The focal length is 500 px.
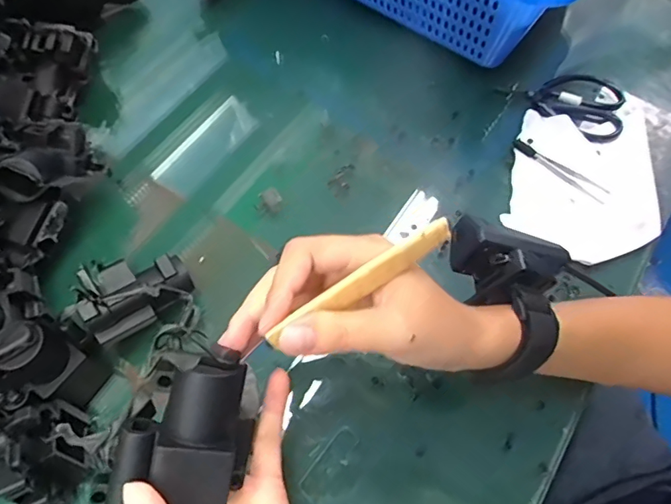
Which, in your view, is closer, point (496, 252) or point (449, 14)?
point (496, 252)

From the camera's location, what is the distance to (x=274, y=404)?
25.2cm

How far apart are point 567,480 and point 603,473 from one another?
37mm

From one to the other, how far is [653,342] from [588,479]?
0.254m

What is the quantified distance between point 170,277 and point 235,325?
0.119 meters

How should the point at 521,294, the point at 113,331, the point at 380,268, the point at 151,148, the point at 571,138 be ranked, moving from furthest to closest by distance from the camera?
the point at 151,148 → the point at 571,138 → the point at 113,331 → the point at 521,294 → the point at 380,268

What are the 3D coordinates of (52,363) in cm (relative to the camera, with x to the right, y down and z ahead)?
(-17.7, 6.9, 31.0)

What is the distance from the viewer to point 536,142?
0.440 m

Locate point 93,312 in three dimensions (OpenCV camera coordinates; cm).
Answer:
(-14.6, 3.7, 29.9)

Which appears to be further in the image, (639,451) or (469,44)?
(639,451)

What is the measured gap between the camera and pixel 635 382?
0.330m

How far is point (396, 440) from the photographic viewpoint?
22.41 inches

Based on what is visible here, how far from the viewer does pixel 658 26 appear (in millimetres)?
694

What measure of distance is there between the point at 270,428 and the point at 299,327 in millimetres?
70

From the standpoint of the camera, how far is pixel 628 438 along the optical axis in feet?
1.657

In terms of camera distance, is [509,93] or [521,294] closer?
[521,294]

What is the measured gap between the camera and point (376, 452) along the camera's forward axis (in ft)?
1.907

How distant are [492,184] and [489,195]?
0.044 ft

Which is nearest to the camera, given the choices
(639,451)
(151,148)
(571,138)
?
(571,138)

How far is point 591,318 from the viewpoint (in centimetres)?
30.9

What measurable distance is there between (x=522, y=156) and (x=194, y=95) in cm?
61.9

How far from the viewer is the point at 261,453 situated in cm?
25.1

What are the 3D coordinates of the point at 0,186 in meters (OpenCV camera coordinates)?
(-0.219, -0.043, 0.323)
